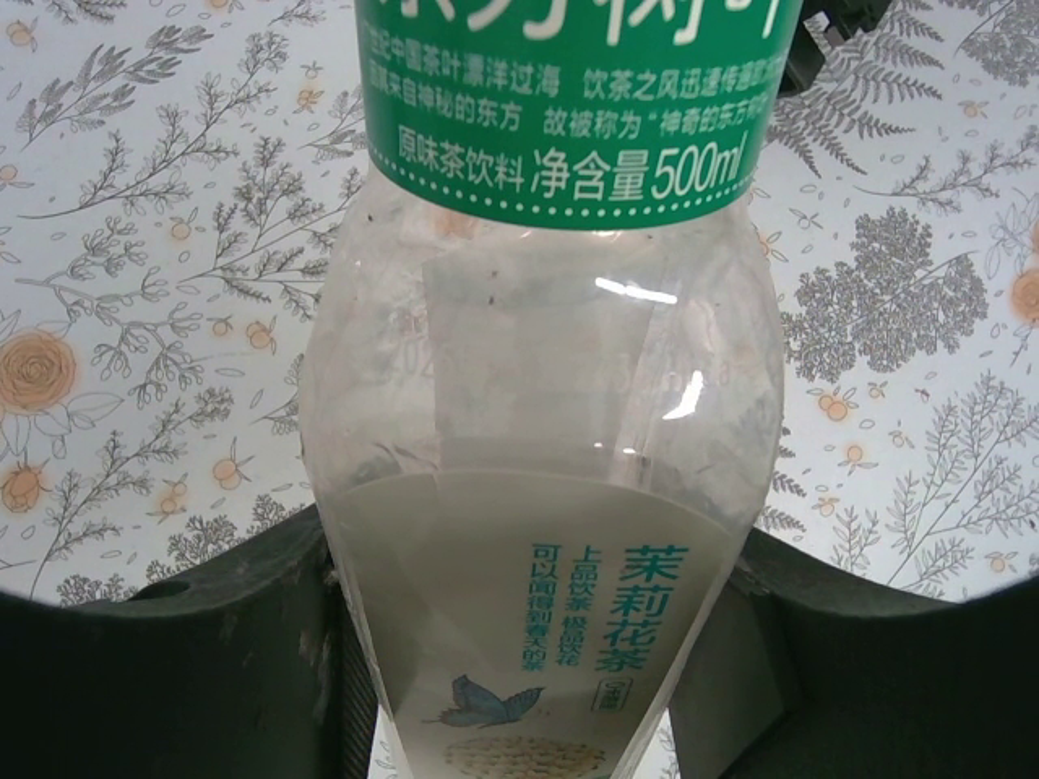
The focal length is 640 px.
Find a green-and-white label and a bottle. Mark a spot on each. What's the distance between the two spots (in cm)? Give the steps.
Green-and-white label: at (572, 114), depth ≈ 5.2 cm
Bottle: at (543, 385), depth ≈ 6.4 cm
Offset in the image plane ≈ 2.2 cm
Depth offset = 6.4 - 5.2 = 1.2 cm
Straight-line distance = √(offset in the image plane² + depth offset²) = √(2.2² + 1.2²) = 2.5 cm
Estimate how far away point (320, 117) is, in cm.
33.6
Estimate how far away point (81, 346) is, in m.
0.309
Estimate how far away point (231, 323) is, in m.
0.317
